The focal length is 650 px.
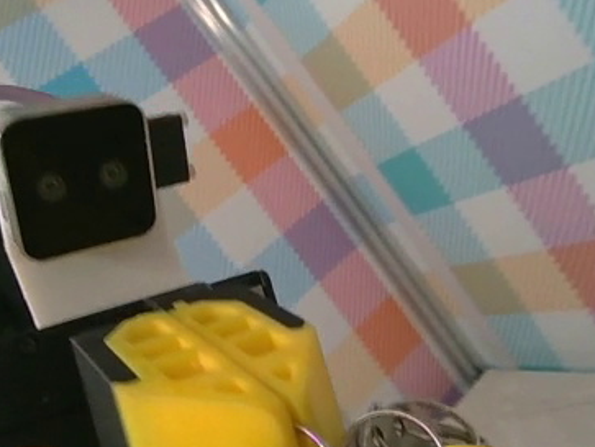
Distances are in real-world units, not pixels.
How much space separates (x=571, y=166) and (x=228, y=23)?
50.0 cm

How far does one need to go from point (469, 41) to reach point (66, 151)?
0.58 m

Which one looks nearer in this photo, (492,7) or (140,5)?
(492,7)

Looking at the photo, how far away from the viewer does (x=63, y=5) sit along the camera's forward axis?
0.84 metres

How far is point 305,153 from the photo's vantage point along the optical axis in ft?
3.10

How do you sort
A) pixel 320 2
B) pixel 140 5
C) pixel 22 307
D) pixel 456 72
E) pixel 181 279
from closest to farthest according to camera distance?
pixel 181 279
pixel 22 307
pixel 456 72
pixel 320 2
pixel 140 5

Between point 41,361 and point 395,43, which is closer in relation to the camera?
point 41,361

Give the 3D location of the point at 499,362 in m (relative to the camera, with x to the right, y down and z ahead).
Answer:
(0.293, 0.204, 0.966)

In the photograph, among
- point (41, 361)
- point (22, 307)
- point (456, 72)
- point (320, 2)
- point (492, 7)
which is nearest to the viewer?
point (41, 361)

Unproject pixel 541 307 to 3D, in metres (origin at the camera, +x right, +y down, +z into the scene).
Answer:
(0.302, 0.104, 0.828)

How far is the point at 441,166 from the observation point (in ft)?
2.65

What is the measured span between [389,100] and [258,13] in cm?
22.7

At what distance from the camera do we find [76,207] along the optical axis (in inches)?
6.97

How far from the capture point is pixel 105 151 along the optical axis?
178mm

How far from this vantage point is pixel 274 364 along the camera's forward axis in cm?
13.7

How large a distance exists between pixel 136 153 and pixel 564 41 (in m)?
0.52

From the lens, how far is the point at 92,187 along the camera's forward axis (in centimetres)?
17.9

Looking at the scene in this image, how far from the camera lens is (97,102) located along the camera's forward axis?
17.5 centimetres

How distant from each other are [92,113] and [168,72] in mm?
748

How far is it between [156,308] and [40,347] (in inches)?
1.32

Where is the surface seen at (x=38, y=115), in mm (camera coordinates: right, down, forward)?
(-69, -29, 165)

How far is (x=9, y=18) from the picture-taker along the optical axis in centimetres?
80.3

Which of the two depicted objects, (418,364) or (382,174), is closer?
(382,174)
